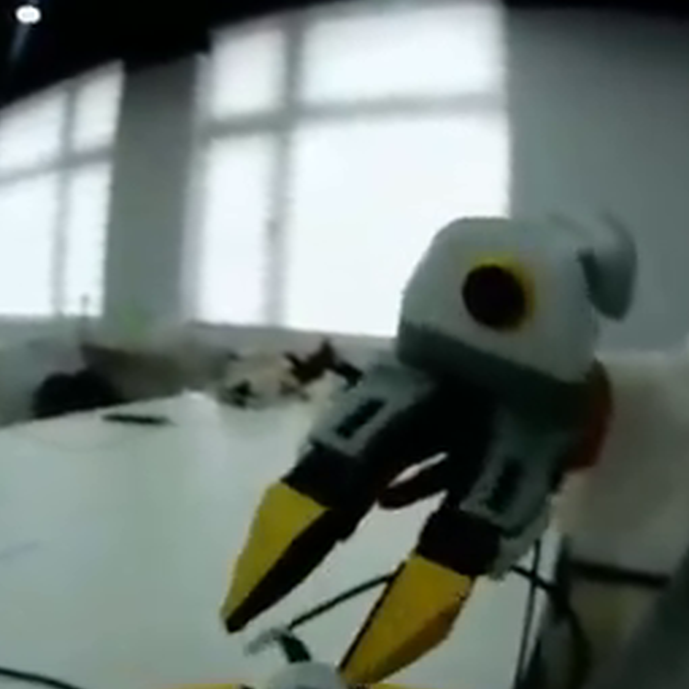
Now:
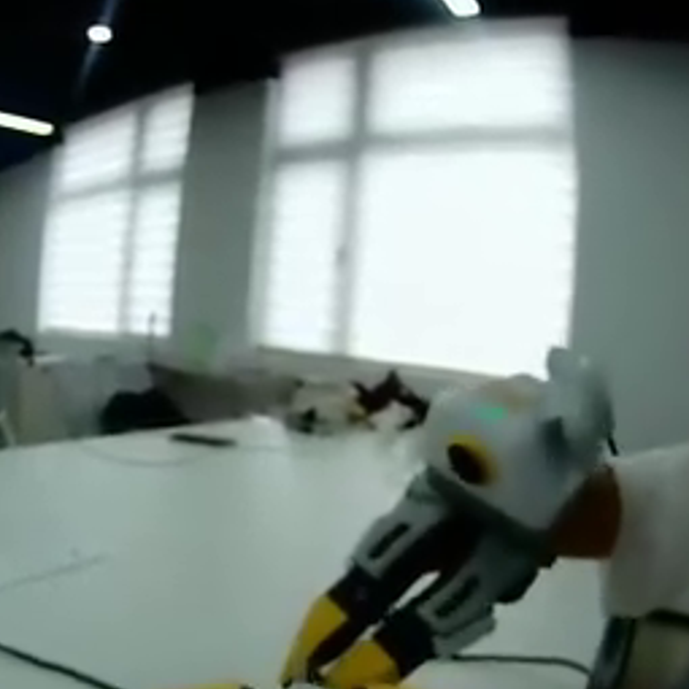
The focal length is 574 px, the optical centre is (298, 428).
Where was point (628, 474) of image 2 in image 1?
moved
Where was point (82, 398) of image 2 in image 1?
[16, 384]
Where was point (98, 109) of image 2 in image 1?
[28, 91]
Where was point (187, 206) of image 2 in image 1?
[118, 185]
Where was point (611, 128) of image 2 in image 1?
[547, 94]
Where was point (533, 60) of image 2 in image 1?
[467, 29]
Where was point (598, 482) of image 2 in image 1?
moved
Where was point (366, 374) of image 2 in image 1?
[299, 345]
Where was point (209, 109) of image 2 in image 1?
[139, 87]
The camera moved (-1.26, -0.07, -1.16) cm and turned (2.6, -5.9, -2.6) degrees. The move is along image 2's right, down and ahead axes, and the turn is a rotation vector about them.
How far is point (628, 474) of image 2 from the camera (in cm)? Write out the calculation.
In image 1: it moved, so can't triangulate
Depth ≈ 27.7 cm
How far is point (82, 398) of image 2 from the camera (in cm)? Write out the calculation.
In image 1: (16, 384)
Lens distortion: too large to triangulate
Depth ≈ 187.7 cm
